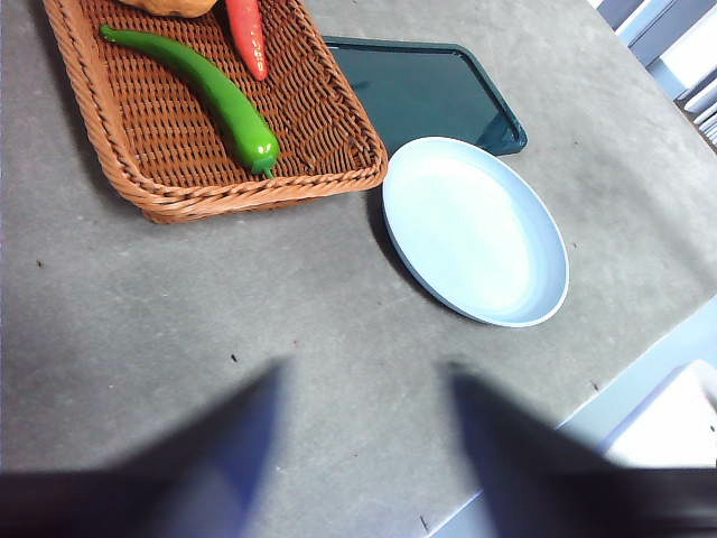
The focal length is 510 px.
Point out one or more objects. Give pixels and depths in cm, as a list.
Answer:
- pepper (203, 84): 37.2 cm
- basket (136, 185): 27.6 cm

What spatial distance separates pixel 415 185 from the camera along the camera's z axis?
0.469 meters

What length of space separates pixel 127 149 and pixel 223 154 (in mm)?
100

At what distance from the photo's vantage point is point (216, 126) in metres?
0.388

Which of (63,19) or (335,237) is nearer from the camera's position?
(63,19)

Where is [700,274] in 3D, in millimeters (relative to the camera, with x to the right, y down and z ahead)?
(419, 5, 642)

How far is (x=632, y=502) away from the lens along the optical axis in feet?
0.174

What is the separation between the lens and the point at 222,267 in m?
0.347

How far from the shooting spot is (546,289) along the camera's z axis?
0.465m

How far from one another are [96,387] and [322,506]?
0.144m

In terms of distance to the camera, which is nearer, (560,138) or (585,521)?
(585,521)

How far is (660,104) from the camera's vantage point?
0.863 metres

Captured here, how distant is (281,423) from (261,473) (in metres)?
0.012

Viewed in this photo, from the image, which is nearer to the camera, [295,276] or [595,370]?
[295,276]

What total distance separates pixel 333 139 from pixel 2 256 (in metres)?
0.232

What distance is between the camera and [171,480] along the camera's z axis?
0.067 metres

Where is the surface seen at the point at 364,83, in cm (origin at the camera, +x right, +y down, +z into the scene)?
(-0.2, -18.9, 51.7)

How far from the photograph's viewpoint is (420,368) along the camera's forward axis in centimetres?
38.1
